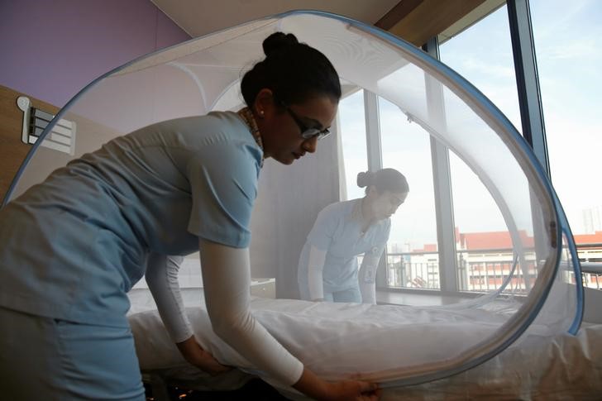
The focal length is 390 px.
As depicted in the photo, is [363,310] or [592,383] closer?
[592,383]

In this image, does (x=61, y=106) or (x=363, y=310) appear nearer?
(x=363, y=310)

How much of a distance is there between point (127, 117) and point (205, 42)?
0.44 meters

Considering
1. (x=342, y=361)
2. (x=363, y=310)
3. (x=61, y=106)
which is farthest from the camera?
(x=61, y=106)

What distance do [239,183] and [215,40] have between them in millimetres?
1008

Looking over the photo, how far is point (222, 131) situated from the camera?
63cm

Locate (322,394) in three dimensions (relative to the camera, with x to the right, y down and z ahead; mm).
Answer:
(37, 339, 687)

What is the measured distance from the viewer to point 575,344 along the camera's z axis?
71cm

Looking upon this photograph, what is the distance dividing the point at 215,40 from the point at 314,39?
369 millimetres

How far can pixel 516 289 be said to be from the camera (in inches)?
41.9

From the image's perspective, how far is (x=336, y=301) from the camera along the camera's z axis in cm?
149

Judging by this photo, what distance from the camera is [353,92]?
1.56m

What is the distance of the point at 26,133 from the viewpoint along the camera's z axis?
5.21ft

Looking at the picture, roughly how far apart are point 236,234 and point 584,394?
2.10 feet

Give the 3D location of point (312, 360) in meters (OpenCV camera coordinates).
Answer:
(0.02, 0.33, 0.82)

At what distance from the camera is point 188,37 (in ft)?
8.79

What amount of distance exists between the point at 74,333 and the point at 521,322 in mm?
739

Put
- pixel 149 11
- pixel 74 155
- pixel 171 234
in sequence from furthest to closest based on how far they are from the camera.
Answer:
pixel 149 11 > pixel 74 155 > pixel 171 234

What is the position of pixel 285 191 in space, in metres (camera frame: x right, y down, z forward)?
(-0.06, -0.04, 1.66)

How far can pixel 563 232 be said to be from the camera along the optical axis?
0.84 meters

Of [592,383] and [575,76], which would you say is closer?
[592,383]

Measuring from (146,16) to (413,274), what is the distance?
2134 millimetres

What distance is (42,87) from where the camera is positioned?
1.74 metres
